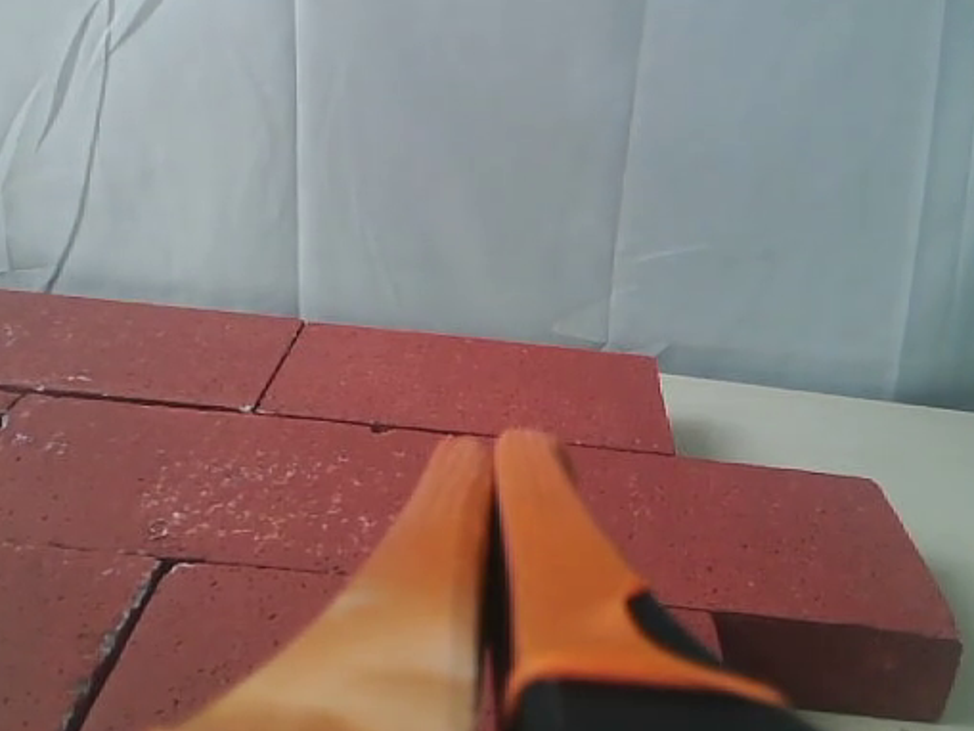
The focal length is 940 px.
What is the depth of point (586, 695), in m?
0.065
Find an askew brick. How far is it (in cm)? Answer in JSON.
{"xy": [435, 381], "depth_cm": 57.4}
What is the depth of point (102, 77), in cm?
71.0
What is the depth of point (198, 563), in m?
0.412
